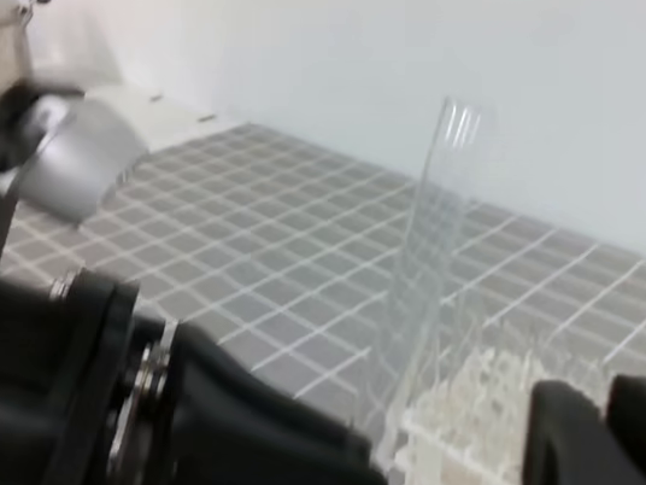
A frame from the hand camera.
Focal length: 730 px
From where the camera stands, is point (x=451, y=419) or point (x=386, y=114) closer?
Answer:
Point (x=451, y=419).
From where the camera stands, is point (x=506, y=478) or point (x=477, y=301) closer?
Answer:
Point (x=506, y=478).
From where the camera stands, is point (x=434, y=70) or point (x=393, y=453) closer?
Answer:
Point (x=393, y=453).
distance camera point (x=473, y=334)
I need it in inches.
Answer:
Estimated at 24 inches.
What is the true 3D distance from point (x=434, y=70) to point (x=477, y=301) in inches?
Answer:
I get 12 inches.
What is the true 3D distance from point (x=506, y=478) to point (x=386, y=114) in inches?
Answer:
I get 24 inches.
